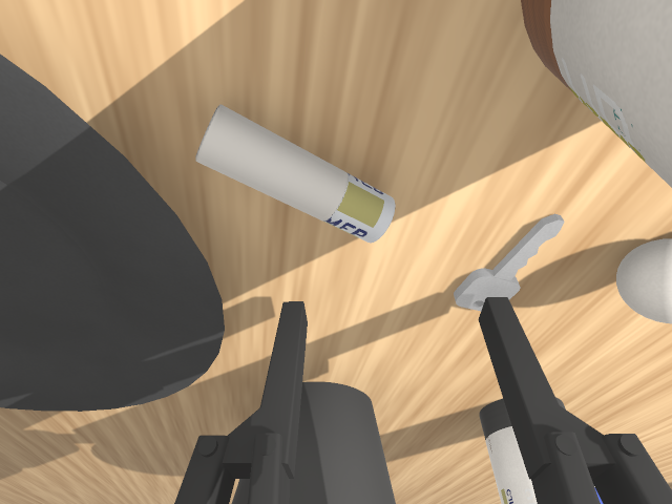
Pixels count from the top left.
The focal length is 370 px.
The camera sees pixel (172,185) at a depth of 10.5 cm.
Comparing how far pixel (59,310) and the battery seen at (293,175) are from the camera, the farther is pixel (59,310).
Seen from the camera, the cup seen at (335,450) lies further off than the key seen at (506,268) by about 4.2 cm.
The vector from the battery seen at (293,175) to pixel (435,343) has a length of 11.2 cm.
